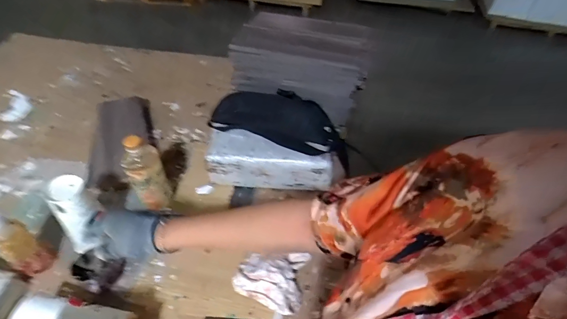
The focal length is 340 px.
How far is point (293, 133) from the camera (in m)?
0.75
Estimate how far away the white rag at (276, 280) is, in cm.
63.6
